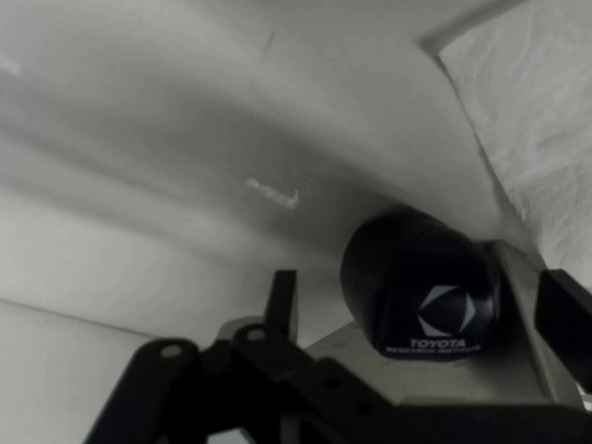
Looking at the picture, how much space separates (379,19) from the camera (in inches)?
4.89

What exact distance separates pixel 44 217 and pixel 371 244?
11.9 centimetres

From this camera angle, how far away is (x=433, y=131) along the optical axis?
15.5cm

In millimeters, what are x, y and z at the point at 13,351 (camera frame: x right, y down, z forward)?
(-126, 58, 229)

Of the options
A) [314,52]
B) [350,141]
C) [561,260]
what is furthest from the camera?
[561,260]

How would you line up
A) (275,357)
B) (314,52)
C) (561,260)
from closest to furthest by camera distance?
1. (275,357)
2. (314,52)
3. (561,260)

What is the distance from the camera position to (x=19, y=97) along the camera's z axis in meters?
0.14

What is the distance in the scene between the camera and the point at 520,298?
0.19 m

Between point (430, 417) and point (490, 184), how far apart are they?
11.1 cm

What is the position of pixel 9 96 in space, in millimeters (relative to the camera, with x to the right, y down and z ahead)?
(-79, -35, 143)

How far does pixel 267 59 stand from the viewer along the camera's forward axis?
0.13m

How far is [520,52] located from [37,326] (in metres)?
0.23

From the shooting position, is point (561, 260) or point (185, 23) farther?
point (561, 260)

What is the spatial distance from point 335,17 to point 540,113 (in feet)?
0.24

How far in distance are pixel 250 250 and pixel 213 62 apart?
0.291 ft

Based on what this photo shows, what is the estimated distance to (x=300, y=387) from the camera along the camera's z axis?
0.299ft

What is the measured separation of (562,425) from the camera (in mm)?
87

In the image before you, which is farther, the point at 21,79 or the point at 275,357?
the point at 21,79

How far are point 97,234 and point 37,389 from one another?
8.9cm

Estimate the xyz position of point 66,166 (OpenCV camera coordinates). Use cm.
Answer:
(-7.4, -1.8, 16.5)

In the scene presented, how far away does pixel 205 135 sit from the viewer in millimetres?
155

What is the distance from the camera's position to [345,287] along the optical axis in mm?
192

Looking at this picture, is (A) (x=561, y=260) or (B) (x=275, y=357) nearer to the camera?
(B) (x=275, y=357)
